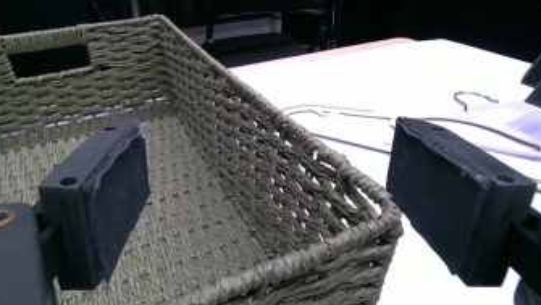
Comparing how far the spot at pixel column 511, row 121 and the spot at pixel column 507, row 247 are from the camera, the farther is the spot at pixel column 511, row 121.
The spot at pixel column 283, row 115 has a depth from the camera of 20 cm.
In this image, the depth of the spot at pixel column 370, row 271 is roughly 15 cm.
